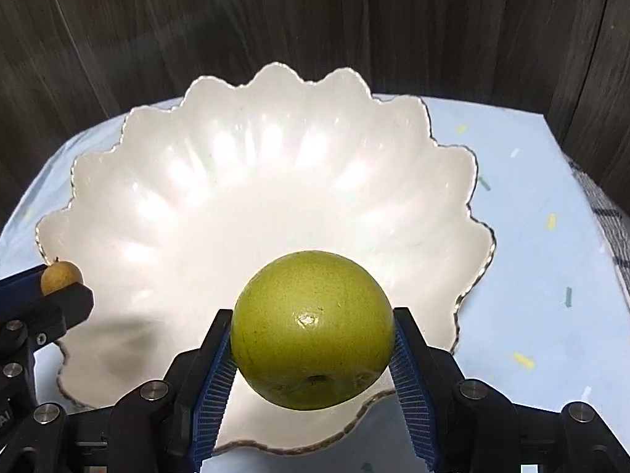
From this photo, how wide is the green round fruit located at (311, 322)? Use cm.

4.5 cm wide.

Please report the distance between the lens and the green round fruit located at (311, 322). Use cm.

Somewhere near 9.1 cm.

